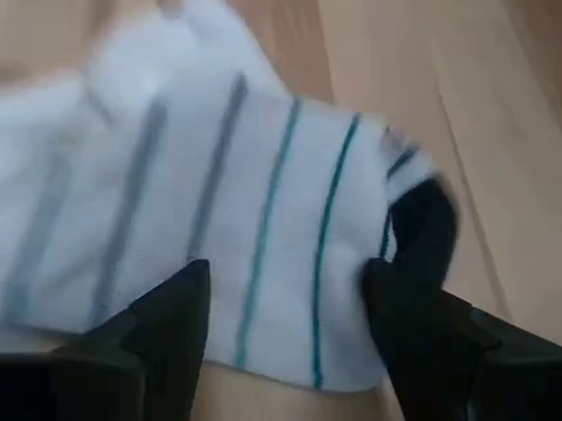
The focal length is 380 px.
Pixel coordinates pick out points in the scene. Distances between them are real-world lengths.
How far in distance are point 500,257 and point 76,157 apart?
0.141 meters

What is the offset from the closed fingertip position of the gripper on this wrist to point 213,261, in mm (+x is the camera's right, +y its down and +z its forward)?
(-21, -4, 1)

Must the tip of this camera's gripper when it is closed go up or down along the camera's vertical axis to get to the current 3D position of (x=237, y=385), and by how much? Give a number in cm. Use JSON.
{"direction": "down", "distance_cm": 3.0}

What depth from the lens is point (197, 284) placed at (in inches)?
3.33

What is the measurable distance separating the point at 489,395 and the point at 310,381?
54 millimetres

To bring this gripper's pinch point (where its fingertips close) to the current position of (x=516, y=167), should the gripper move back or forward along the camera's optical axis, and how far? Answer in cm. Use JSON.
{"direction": "forward", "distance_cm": 4.0}

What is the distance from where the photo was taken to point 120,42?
5.03 inches

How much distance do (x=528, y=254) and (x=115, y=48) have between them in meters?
0.157

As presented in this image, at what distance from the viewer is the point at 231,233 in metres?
0.114

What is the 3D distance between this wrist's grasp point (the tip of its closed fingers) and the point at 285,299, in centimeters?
0.7

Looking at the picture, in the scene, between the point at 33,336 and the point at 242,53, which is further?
the point at 242,53

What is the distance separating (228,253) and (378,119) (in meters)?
0.082

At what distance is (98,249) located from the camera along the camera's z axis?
0.104 m

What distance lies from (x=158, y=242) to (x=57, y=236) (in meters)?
0.029

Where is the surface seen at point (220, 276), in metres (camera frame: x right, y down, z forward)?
(-0.018, 0.019, 0.110)

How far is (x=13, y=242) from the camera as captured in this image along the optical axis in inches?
3.94

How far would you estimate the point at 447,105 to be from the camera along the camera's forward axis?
0.523 feet

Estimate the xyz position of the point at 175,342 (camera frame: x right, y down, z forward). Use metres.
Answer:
(-0.019, 0.024, 0.068)

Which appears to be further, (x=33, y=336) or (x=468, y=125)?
(x=468, y=125)

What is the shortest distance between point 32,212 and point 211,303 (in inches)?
2.31

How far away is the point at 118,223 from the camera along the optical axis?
10.7 cm

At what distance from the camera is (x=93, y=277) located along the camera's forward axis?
0.101 metres

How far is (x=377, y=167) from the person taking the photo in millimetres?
123

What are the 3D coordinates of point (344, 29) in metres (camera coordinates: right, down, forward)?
(0.028, -0.081, 0.173)
